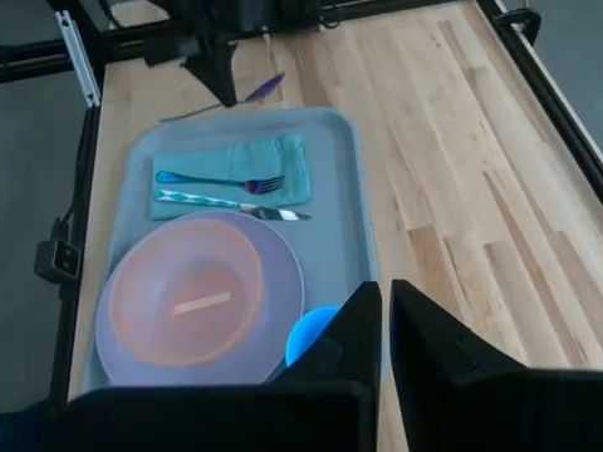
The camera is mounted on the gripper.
For the log: distance between the knife @ (263, 212) and the fork @ (265, 186)?
A: 44 millimetres B: 30 millimetres
A: 44 millimetres
What is the distance between the camera and the knife @ (263, 212)?
A: 1186 millimetres B: 287 millimetres C: 584 millimetres
C: 584 millimetres
If I'm looking through this camera, how far away is the fork @ (265, 186)?
A: 603 millimetres B: 987 millimetres
A: 603 millimetres
